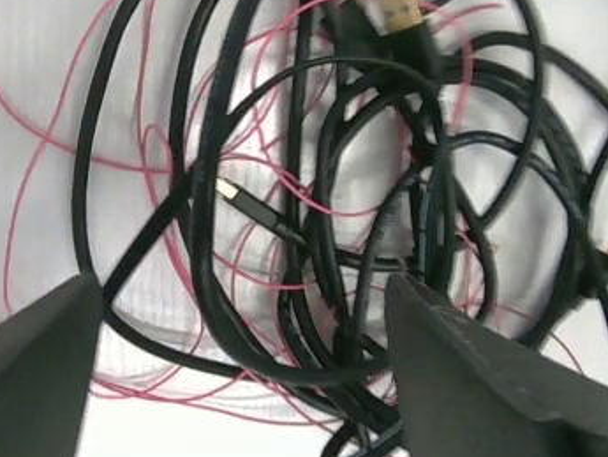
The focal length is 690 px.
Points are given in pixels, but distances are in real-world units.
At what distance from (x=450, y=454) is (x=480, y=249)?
164 mm

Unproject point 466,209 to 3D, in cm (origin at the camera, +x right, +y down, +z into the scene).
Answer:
(5.9, -0.7, 26.1)

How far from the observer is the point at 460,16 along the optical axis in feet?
0.876

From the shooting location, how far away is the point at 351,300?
27.4 cm

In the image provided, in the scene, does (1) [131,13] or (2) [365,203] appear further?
(2) [365,203]

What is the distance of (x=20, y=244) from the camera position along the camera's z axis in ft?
0.767

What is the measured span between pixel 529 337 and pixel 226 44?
7.77 inches

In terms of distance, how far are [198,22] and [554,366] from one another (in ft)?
0.569

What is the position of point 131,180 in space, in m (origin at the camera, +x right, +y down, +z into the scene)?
(-0.061, -0.017, 0.241)

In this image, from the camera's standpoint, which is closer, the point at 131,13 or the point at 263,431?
the point at 131,13

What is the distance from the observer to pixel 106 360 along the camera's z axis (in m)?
0.252

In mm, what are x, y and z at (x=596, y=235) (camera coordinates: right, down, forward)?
(125, 3, 308)

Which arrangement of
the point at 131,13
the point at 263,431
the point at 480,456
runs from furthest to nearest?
the point at 263,431, the point at 131,13, the point at 480,456

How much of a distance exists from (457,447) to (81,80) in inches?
7.07

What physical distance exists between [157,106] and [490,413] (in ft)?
0.590

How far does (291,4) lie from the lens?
24.4cm

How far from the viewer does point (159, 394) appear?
0.260 m

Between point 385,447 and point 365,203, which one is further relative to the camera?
point 365,203

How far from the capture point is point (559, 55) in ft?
0.917

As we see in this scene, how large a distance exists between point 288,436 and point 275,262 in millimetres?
73

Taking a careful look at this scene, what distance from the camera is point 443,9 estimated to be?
0.867ft

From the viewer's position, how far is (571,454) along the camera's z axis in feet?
0.222

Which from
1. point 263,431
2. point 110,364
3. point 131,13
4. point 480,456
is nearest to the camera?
point 480,456
